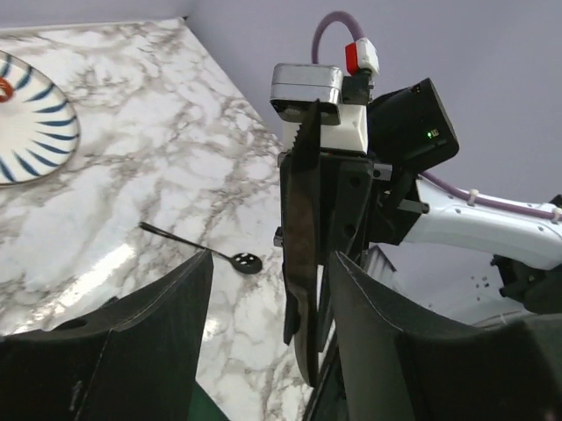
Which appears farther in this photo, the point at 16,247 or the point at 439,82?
the point at 439,82

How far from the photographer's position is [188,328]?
114mm

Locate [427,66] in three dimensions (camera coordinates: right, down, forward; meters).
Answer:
(0.283, -0.292, 0.670)

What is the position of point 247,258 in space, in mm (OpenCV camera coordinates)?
(-62, 74, 589)

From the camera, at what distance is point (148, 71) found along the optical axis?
2.077ft

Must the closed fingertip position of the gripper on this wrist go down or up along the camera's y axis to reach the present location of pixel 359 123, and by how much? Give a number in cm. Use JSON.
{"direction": "up", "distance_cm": 7.9}

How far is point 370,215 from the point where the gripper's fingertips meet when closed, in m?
0.136

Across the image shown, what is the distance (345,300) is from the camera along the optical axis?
115 mm

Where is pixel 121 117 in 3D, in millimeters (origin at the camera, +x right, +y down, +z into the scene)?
(-258, -155, 545)

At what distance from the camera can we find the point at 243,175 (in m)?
0.688

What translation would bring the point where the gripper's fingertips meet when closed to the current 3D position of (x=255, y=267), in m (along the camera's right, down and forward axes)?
(-0.041, 0.070, 0.433)

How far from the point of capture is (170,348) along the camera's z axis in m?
0.098

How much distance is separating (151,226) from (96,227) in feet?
0.247

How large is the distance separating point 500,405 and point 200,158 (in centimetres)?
62.8

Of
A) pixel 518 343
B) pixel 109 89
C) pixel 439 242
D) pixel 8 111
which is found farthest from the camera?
pixel 109 89

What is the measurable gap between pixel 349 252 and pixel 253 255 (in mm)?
368

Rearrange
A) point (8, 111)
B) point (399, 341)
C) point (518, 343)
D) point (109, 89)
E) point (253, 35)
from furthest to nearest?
point (253, 35)
point (109, 89)
point (8, 111)
point (399, 341)
point (518, 343)

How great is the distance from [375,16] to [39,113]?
602 mm

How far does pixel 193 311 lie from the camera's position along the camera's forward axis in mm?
119

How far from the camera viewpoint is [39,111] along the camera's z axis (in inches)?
17.71

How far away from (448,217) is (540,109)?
464 mm

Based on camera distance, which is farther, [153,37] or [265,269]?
[153,37]

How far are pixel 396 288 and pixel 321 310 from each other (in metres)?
0.755

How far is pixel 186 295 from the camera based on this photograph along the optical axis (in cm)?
11.2

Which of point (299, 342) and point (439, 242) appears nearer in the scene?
point (299, 342)

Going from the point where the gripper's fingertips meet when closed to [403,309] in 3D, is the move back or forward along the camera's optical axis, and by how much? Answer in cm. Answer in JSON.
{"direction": "back", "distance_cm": 6.6}

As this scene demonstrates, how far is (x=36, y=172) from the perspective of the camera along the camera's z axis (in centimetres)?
41.1
